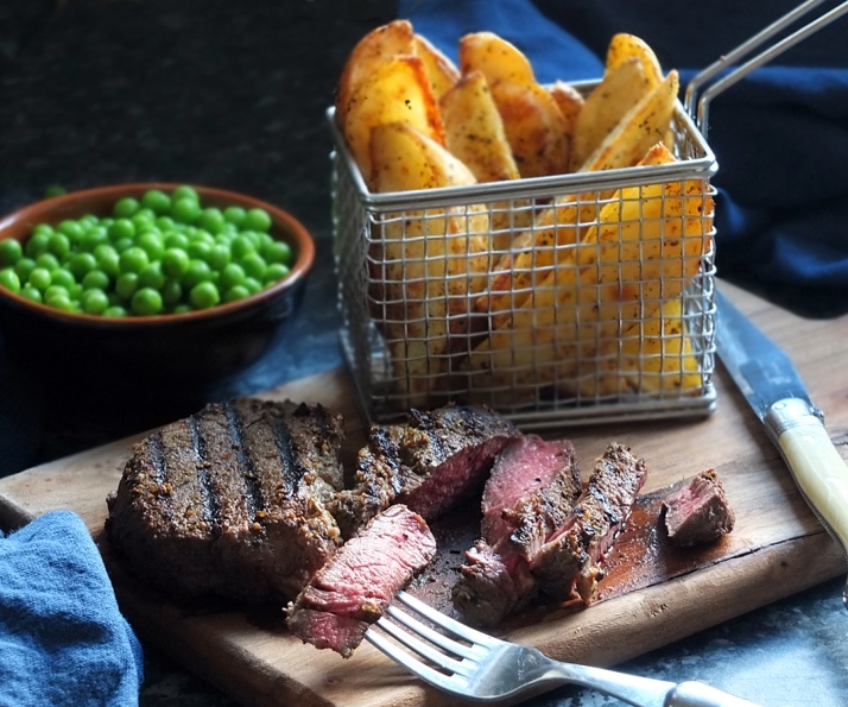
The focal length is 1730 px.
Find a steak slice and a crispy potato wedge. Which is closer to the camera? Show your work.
Steak slice: at (232, 502), depth: about 49.5 cm
Crispy potato wedge: at (423, 260), depth: about 55.5 cm
Compare the depths: 49.5 < 55.5
Closer: steak slice
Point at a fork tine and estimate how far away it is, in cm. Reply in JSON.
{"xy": [445, 620], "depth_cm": 47.5}
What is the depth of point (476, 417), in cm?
53.8
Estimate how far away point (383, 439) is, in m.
0.524
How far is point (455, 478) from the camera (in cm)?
52.5
